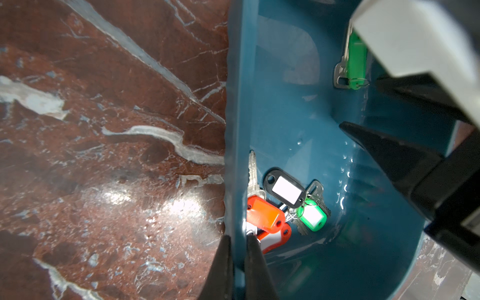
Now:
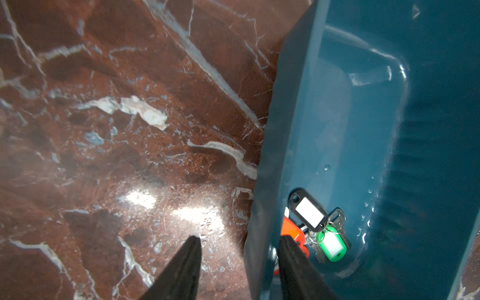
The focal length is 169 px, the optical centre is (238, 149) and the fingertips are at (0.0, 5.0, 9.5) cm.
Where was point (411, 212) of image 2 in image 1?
[381, 172]
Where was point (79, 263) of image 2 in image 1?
out of view
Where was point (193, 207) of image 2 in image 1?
[129, 207]
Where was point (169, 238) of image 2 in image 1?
[106, 246]
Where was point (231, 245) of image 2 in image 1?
[187, 239]
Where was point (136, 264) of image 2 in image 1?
[69, 283]
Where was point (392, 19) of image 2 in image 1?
out of view
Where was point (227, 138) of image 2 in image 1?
[156, 119]
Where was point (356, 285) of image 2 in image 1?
[336, 247]
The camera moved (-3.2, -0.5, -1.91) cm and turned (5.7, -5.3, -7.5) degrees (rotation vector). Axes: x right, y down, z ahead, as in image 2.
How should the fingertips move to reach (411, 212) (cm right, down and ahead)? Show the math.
In image 1: (381, 172)
Lens distortion: small
With the camera's turn undone = (381, 172) rotated by (-5.7, 5.3, 7.5) degrees = (408, 214)
Parallax in x = 408 - 411 = -3 px, too small to triangulate
Depth by eye ≈ 15.2 cm
Right of the camera ≈ 15.6 cm
Down from the camera ≈ 5.4 cm
Offset = (right, down, depth) - fingertips = (15.6, 5.4, 15.2) - (0.0, 5.0, 9.5) = (15.6, 0.4, 5.7) cm
Between the fingers? no
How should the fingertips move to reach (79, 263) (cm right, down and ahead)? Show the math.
In image 1: out of view, so can't triangulate
Depth by eye ≈ 12.4 cm
Right of the camera ≈ -11.8 cm
Down from the camera ≈ 7.9 cm
Offset = (right, down, depth) - fingertips = (-11.8, 7.9, 12.4) - (0.0, 5.0, 9.5) = (-11.8, 2.9, 2.9) cm
Between the fingers? no
